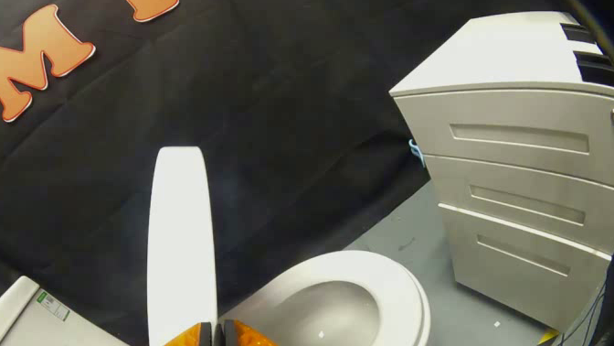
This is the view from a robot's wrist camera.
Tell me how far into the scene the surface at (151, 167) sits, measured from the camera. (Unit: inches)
~30.4 inches
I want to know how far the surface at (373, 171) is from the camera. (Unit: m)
~1.136 metres
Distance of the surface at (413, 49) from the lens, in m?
~1.184 metres
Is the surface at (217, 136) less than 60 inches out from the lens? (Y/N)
Y
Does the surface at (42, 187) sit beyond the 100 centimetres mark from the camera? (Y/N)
N
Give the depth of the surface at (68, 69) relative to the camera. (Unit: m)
~0.621 metres
